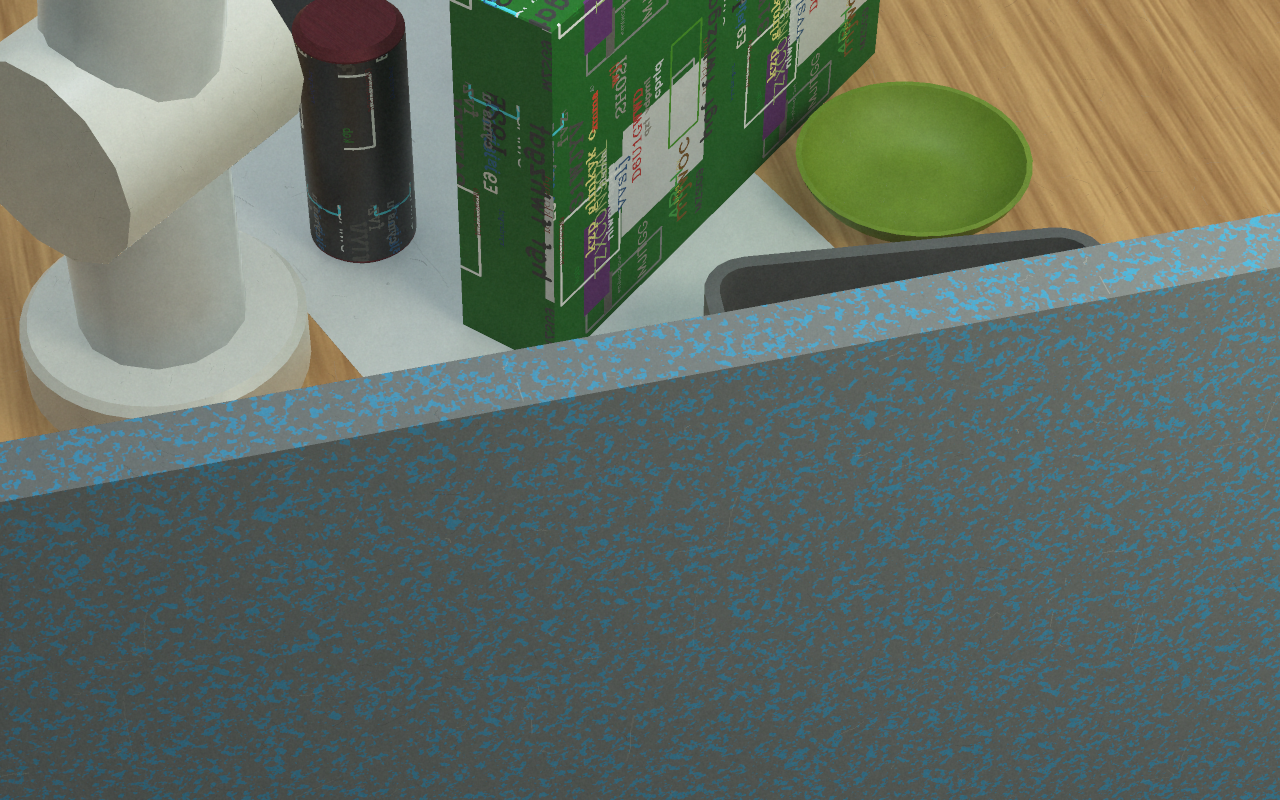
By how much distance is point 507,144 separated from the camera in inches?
49.06

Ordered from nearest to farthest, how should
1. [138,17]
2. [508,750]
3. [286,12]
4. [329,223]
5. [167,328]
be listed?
[508,750] < [138,17] < [167,328] < [329,223] < [286,12]

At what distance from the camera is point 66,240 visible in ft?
3.96

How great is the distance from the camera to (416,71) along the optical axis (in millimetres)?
1486

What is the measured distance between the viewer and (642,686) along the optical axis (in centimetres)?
79.1

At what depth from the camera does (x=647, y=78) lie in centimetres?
128.0

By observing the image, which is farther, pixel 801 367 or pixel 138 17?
pixel 138 17

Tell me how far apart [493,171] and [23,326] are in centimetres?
23.5

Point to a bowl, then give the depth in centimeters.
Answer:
[913,161], 143.5 centimeters

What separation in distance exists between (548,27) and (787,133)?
28.7 cm

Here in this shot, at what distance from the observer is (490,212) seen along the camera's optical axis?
128.3cm

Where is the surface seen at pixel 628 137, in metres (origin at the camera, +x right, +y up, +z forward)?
(-0.005, 0.122, 1.289)

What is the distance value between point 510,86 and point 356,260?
0.19m

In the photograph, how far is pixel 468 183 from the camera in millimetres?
1280

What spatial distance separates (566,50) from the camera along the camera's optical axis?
3.941 ft

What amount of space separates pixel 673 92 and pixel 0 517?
0.68m

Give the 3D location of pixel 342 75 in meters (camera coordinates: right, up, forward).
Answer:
(-0.138, 0.151, 1.290)

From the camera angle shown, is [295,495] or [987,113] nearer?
[295,495]
